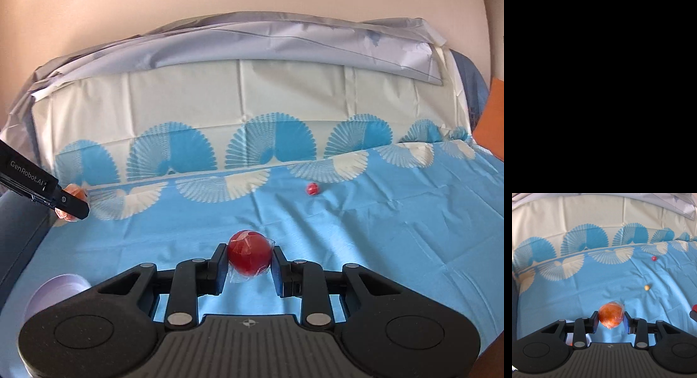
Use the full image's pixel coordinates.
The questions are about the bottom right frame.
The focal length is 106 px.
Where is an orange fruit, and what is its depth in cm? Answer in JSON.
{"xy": [610, 316], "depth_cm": 13.3}
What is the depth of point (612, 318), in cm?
13.3
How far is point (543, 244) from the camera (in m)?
0.418
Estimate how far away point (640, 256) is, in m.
0.578
